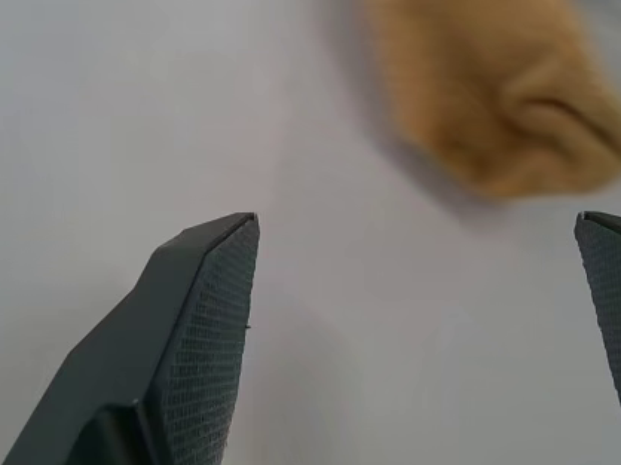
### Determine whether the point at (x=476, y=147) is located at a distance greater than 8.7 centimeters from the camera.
Yes

